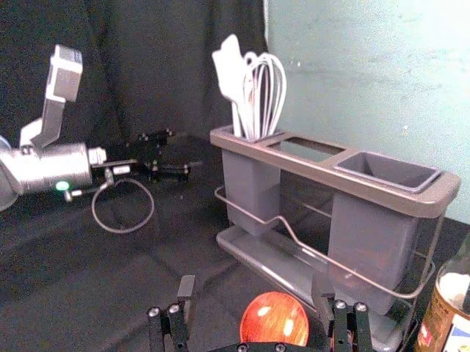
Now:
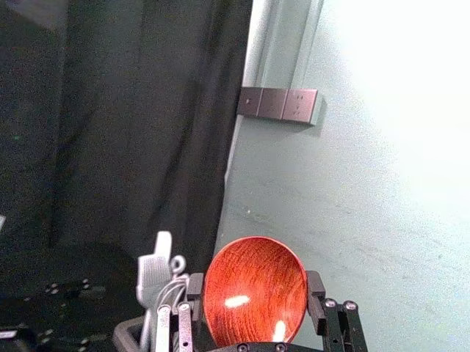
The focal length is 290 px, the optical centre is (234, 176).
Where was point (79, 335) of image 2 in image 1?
[179, 163]
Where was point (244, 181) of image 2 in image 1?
[288, 32]
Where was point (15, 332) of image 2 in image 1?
[128, 167]
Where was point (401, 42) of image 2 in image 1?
out of view
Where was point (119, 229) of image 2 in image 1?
[178, 115]
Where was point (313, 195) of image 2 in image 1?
[369, 15]
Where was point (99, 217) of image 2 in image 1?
[157, 106]
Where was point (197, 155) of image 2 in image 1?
[231, 17]
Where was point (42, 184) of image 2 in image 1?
[98, 82]
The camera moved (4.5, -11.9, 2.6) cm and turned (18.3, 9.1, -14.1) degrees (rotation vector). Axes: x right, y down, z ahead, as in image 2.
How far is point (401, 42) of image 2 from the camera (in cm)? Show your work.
Match in image 1: out of view, so can't triangulate
Depth ≈ 64.2 cm
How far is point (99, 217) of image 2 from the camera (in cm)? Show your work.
Match in image 1: (157, 106)
Lens distortion: small
Corrected for the turn = (157, 106) rotated by (-18.3, -9.1, 14.1) degrees = (118, 175)
Shift in y = 175 - 217 = -42 px
Pixels from centre = 175 - 176 = -1 px
Depth = (focal length × move down - pixels from centre × move ahead) / shift = (290 × (-11.9) - (-1) × 2.6) / (-42) = (-3451 - (-2.6)) / (-42) = -3448.4 / (-42) = 82.1 cm
